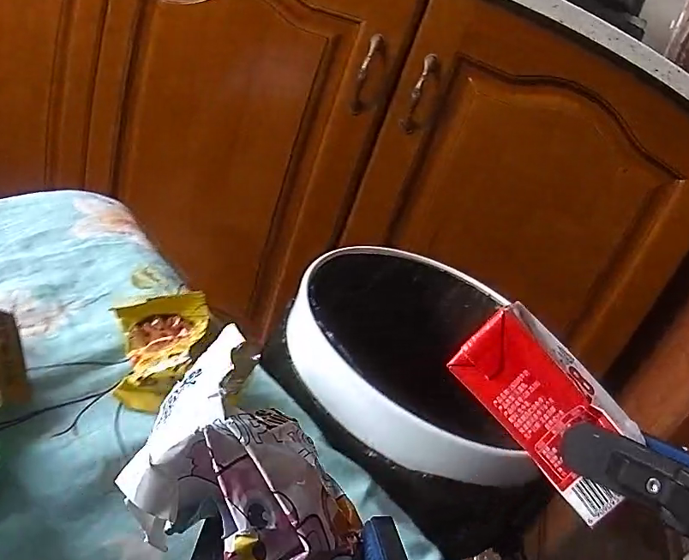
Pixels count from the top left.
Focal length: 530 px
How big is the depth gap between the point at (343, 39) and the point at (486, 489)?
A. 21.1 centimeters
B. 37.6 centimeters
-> B
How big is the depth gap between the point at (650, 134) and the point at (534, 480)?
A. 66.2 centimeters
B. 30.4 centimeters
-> B
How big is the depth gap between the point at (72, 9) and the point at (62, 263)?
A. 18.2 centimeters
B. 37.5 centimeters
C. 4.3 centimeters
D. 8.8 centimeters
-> B
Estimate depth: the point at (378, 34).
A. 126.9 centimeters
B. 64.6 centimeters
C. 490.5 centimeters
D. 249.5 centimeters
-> B
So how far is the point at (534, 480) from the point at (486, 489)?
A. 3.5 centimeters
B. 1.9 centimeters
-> A
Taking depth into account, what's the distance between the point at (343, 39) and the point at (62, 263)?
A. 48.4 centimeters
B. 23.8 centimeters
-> A
